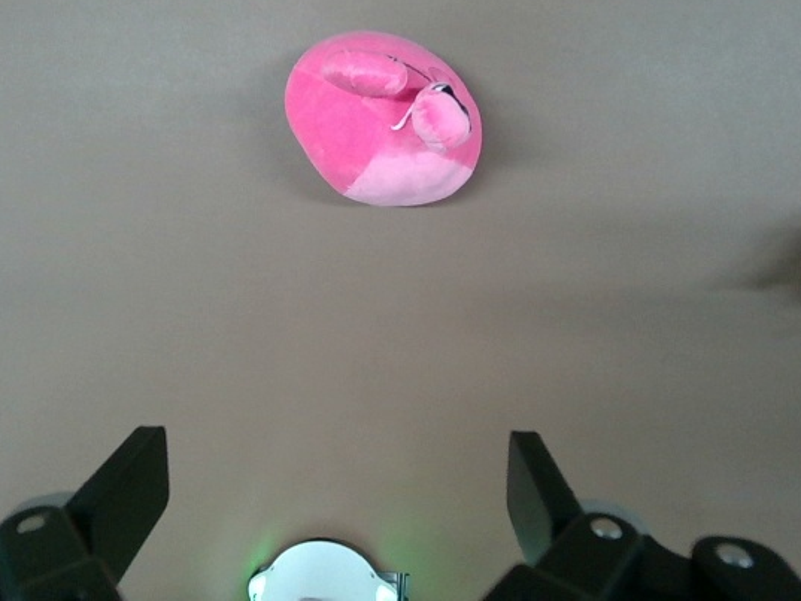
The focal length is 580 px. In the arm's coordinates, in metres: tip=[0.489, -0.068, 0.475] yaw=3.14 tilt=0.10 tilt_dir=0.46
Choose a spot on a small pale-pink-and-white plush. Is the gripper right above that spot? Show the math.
Small pale-pink-and-white plush: pixel (355, 85)
Where the gripper would land: (402, 250)
Error right in the image ≈ -0.024 m
Error up in the image ≈ 0.146 m
Image right, in the arm's axes = (cos(yaw), sin(yaw)) = (cos(3.14), sin(3.14)) = (-1.000, 0.002)
Image up, in the arm's axes = (-sin(yaw), cos(yaw)) = (-0.002, -1.000)
Move = error right · image right + error up · image up = -0.024 · (-1.000, 0.002) + 0.146 · (-0.002, -1.000) = (0.024, -0.146) m
Goal = tip + move = (0.489, -0.068) + (0.024, -0.146) = (0.513, -0.214) m
Length of the move = √(0.024² + (-0.146)²) = 0.148 m
Lined up (within 0.02 m)? 0.148 ≥ 0.02, so no
